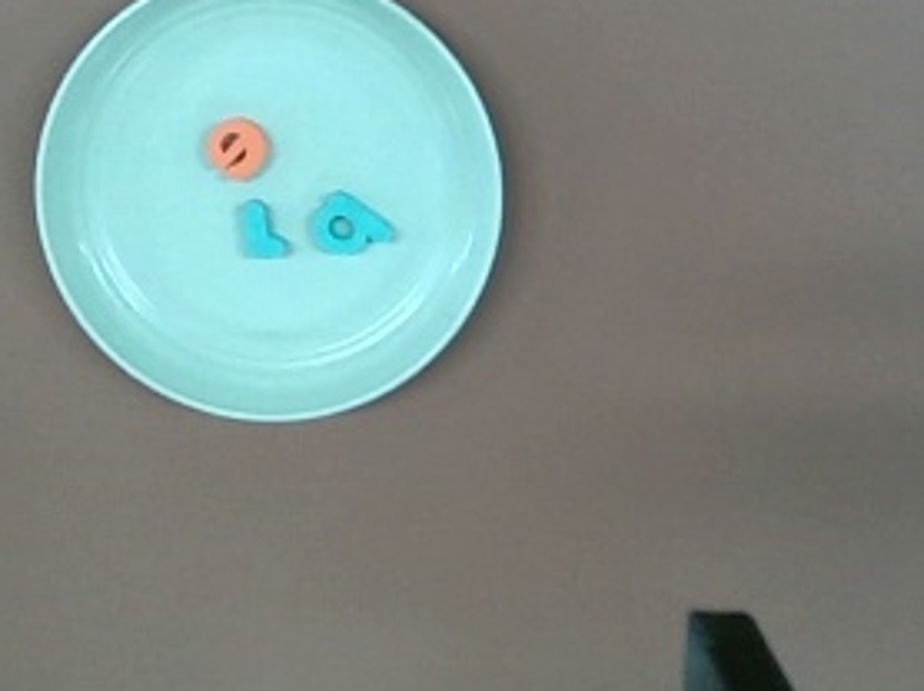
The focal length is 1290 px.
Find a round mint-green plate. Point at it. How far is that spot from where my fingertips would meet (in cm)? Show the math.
Where the fingertips would meet: pixel (319, 639), depth ≈ 16.4 cm
Round mint-green plate: pixel (267, 297), depth ≈ 57.2 cm
Forward = object depth - fingertip depth = 57.2 - 16.4 = 40.8 cm
Right of the fingertips ≈ -5.0 cm
Down from the fingertips ≈ -0.4 cm
Total distance = sqrt(forward^2 + right^2 + down^2) = sqrt(40.8^2 + (-5.0)^2 + (-0.4)^2) = 41.1 cm
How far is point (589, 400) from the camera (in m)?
0.582
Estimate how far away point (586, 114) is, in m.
0.561
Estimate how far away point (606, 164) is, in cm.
56.5
